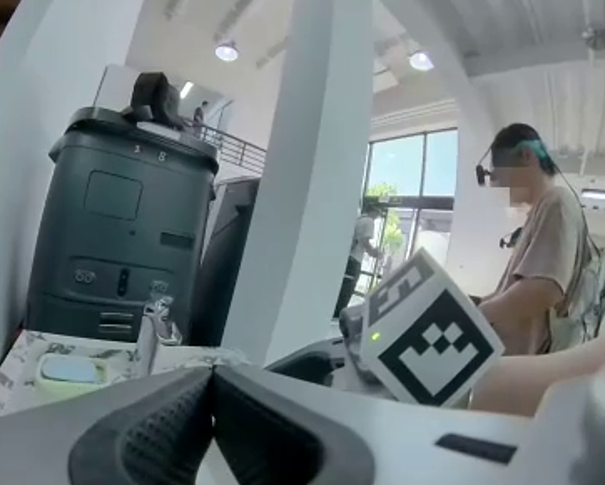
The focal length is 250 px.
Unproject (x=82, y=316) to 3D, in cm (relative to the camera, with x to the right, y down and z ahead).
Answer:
(-60.1, 22.1, 51.2)

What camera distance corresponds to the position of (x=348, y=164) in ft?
2.345

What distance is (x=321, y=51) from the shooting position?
0.667m

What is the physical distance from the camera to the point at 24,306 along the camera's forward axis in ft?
2.048

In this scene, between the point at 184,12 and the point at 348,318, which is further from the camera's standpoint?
the point at 184,12

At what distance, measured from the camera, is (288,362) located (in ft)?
0.729

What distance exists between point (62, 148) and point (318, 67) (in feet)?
2.584

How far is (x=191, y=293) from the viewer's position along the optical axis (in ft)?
2.560

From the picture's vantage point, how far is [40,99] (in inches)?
18.03

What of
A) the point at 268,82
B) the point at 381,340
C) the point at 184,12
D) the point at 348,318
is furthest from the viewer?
the point at 268,82

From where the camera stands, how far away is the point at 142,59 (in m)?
3.750

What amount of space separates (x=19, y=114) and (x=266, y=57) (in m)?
5.990

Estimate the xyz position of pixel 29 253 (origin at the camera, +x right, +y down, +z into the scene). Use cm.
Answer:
(-111.4, 4.5, 64.3)

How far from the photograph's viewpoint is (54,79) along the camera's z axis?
19.82 inches

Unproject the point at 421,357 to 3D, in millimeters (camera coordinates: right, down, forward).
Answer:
(65, 57, 129)

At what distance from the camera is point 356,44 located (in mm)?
722

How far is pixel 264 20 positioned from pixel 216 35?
114.8 cm

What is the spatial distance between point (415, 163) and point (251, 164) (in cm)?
396.3

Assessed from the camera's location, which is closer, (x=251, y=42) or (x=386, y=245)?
(x=251, y=42)

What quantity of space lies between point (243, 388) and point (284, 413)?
0.020 meters

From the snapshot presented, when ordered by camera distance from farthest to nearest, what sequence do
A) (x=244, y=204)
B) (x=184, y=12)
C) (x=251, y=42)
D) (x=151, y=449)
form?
(x=251, y=42)
(x=184, y=12)
(x=244, y=204)
(x=151, y=449)

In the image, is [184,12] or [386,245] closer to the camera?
[184,12]

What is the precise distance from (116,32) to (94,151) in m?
1.665
